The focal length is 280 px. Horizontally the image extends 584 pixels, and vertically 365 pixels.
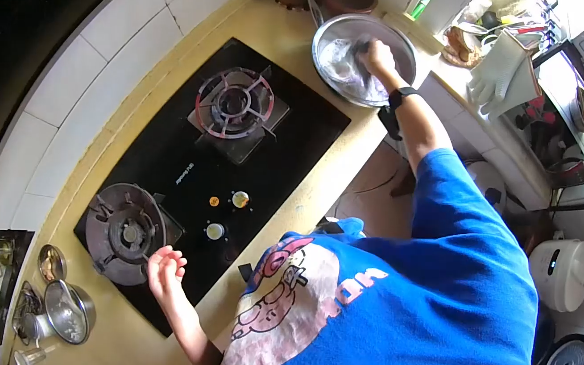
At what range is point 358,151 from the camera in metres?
0.667

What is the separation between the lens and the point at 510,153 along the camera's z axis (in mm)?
795

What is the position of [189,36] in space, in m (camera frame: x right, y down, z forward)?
(-0.290, -0.417, 0.661)

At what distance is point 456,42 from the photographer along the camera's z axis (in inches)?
31.48

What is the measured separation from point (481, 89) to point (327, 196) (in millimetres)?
655

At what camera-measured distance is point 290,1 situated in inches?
28.89

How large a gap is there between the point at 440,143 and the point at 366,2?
1.774 ft

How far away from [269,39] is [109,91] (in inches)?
18.77

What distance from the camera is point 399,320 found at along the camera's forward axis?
0.193 meters

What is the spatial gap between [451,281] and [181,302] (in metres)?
0.363

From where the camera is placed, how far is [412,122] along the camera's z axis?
38.9cm

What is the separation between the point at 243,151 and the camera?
2.216 ft

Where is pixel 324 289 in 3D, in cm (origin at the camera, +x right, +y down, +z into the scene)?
(3.4, 10.9, 26.5)

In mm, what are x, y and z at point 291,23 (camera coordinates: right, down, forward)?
(0, -491, 749)

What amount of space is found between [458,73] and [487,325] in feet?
3.170

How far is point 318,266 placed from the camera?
0.306m

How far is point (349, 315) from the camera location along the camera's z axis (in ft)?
0.737

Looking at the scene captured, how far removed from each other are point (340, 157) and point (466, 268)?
0.494 meters
